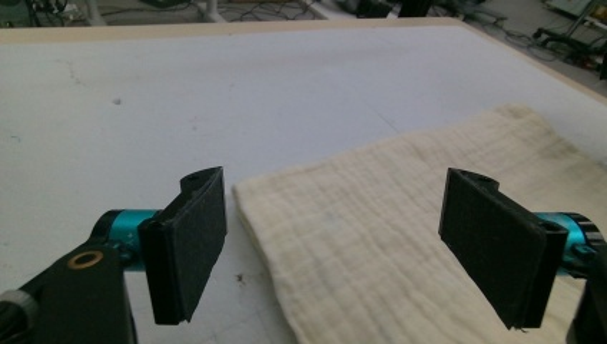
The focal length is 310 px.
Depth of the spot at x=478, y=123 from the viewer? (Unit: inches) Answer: 10.5
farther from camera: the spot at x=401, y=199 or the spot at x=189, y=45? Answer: spot at x=189, y=45
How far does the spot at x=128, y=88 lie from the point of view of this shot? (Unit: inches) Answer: 9.0
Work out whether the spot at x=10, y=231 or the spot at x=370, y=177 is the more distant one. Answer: spot at x=370, y=177
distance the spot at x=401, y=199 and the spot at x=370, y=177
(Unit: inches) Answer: 0.9
